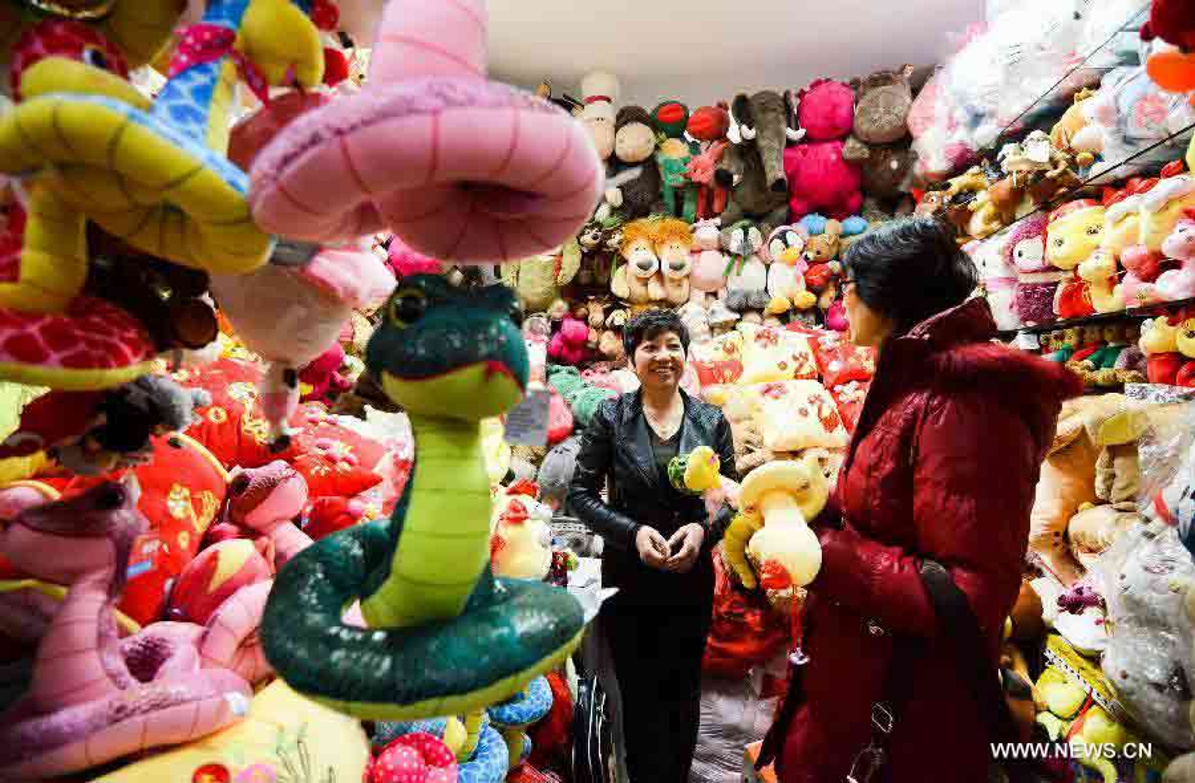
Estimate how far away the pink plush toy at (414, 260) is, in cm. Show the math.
Opposite edges: (389, 241), (444, 270)
True size ≈ 6.9 cm
Size in pixels = sqrt((444 - 389)^2 + (270 - 241)^2) = 62 px
Focal length ≈ 640 px
Depth = focal length * true size / size in pixels = 640 * 6.9 / 62 = 71.2 cm
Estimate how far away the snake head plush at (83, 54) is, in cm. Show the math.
Opposite edges: (9, 68), (127, 62)
True size ≈ 7.4 cm
Size in pixels = sqrt((127 - 9)^2 + (68 - 62)^2) = 118 px
Depth = focal length * true size / size in pixels = 640 * 7.4 / 118 = 40.1 cm
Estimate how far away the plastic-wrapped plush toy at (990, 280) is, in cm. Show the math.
Opposite edges: (987, 238), (1013, 330)
True size ≈ 33.5 cm
Size in pixels = sqrt((1013 - 987)^2 + (330 - 238)^2) = 96 px
Depth = focal length * true size / size in pixels = 640 * 33.5 / 96 = 223.3 cm
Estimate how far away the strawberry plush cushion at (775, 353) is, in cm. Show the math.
Opposite edges: (741, 359), (815, 359)
True size ≈ 33.8 cm
Size in pixels = 815 - 741 = 74 px
Depth = focal length * true size / size in pixels = 640 * 33.8 / 74 = 292.3 cm
